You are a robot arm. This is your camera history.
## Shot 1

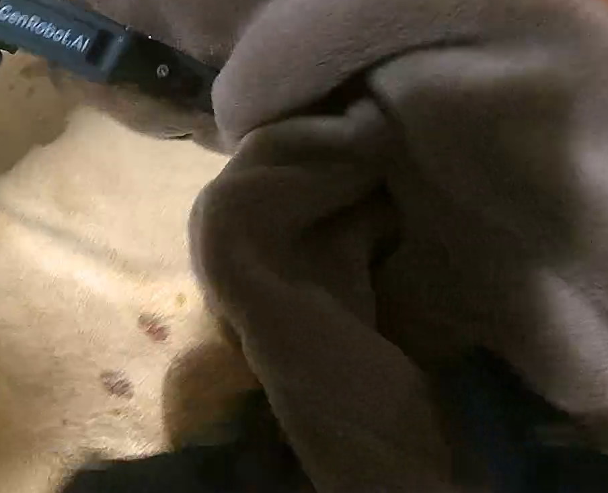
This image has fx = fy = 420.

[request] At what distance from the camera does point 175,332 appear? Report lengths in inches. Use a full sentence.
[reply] The distance between the lens and point 175,332 is 5.3 inches.
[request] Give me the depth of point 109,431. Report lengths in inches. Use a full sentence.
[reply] The camera is separated from point 109,431 by 4.4 inches.
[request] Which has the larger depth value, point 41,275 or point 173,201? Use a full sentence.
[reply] Comparing point 41,275 with point 173,201, the object at greater depth is point 173,201.
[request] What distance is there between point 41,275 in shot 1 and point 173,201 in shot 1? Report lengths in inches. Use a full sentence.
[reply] Taking depth into account, point 41,275 in shot 1 and point 173,201 in shot 1 are 2.5 inches apart.
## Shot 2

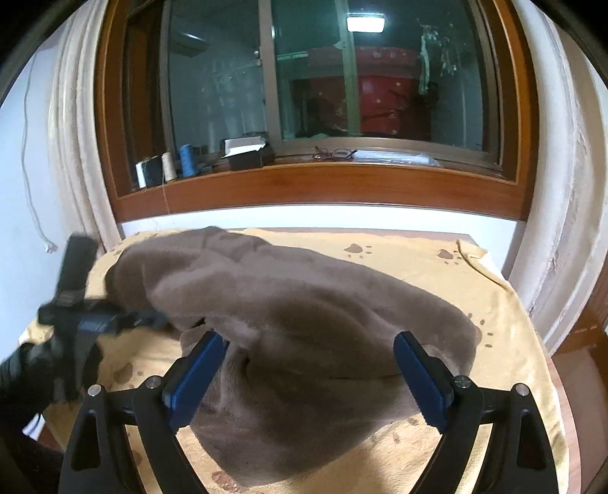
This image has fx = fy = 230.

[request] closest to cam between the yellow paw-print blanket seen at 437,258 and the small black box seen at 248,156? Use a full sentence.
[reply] The nearer to the camera, of the yellow paw-print blanket seen at 437,258 and the small black box seen at 248,156, is the yellow paw-print blanket.
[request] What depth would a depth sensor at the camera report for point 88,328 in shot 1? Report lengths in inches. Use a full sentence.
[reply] The distance between the lens and point 88,328 in shot 1 is 5.1 inches.
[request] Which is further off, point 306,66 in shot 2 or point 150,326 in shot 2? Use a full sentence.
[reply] Comparing point 150,326 in shot 2 and point 306,66 in shot 2, the more distant object is point 306,66 in shot 2.
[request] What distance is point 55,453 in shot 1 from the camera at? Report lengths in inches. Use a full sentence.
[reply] Point 55,453 in shot 1 appears at a camera distance of 4.0 inches.
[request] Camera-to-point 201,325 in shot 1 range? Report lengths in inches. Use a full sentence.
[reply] The range from the camera to point 201,325 in shot 1 is 5.4 inches.
